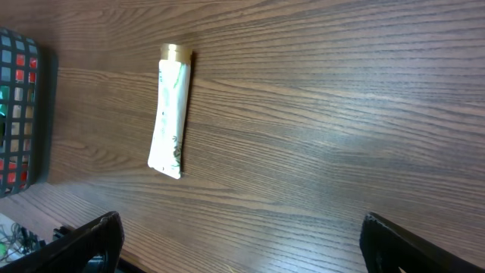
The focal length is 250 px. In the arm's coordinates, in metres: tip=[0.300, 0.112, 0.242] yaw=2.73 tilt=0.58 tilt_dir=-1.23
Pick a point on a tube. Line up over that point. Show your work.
Tube: pixel (174, 64)
Spot straight below the gripper: (318, 159)
Gap right in the picture ≈ -0.208 m
Gap up in the picture ≈ 0.137 m
Picture right, in the arm's axes = (cos(yaw), sin(yaw)) = (cos(2.73), sin(2.73)) = (-0.916, 0.400)
Picture up, in the arm's axes = (-sin(yaw), cos(yaw)) = (-0.400, -0.916)
Move = gap right × picture right + gap up × picture up = -0.208 × (-0.916, 0.400) + 0.137 × (-0.400, -0.916) = (0.136, -0.209) m
New position = tip + move = (0.300, 0.112) + (0.136, -0.209) = (0.436, -0.097) m
Distance to move = √(0.136² + (-0.209)²) = 0.249 m
Lined up before moving (within 0.02 m)? 0.249 ≥ 0.02, so no
